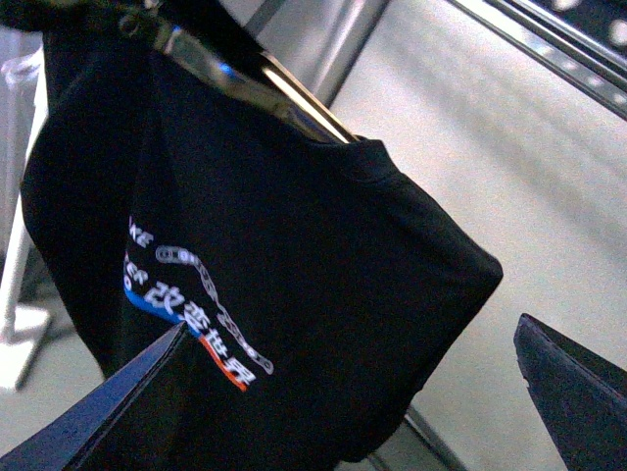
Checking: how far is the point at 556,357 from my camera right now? Roughly 85 millimetres.
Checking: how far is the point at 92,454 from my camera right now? Roughly 62 millimetres.
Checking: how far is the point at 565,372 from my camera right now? Roughly 82 millimetres.
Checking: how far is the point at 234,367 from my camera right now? Roughly 401 millimetres.
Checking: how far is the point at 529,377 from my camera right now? Roughly 95 millimetres.
